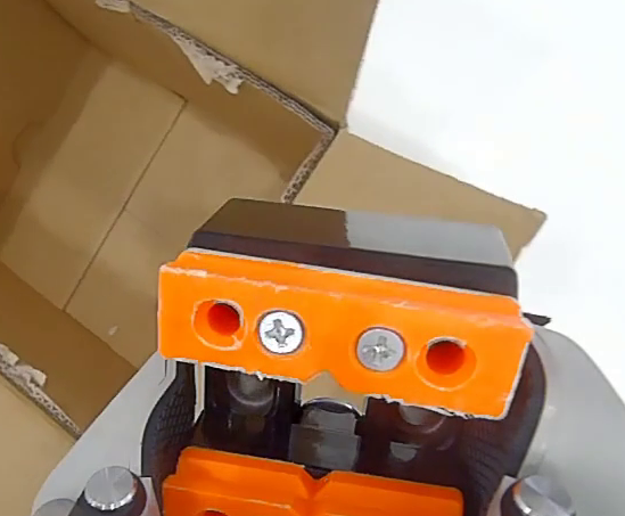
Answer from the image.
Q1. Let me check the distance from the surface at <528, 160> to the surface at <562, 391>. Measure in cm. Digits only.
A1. 38.3

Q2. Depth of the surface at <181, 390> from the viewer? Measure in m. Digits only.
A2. 0.108

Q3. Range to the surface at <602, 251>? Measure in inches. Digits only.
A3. 16.7

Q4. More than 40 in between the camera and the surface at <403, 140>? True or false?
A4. False.

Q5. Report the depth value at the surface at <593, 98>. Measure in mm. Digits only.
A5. 440

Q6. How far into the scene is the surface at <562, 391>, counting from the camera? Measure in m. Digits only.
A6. 0.092

